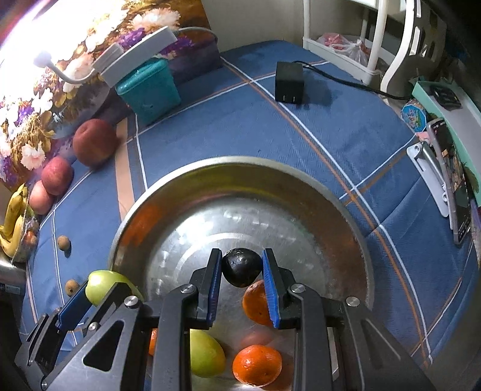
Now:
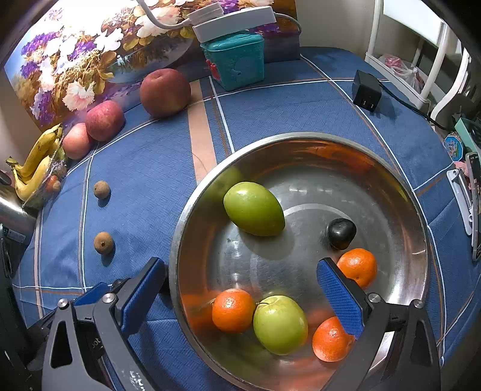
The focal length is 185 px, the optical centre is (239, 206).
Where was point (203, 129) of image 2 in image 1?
[125, 174]
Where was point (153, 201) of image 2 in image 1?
[98, 250]
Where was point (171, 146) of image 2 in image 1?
[105, 196]
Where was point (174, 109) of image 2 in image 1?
[103, 159]
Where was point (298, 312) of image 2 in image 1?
[204, 344]
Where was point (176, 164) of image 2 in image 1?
[109, 214]
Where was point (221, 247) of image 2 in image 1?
[147, 285]
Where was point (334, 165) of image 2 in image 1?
[238, 188]
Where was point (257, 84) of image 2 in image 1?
[174, 110]
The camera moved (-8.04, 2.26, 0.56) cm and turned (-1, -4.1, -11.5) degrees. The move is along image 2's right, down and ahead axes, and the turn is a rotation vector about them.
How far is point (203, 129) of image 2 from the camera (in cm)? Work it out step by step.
Same point in image 1: (125, 174)
Lens distortion: too large to triangulate
Depth by eye ≈ 21.9 cm
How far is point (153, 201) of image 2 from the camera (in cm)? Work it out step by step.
Same point in image 1: (98, 250)
Lens distortion: too large to triangulate
Depth by eye ≈ 19.2 cm
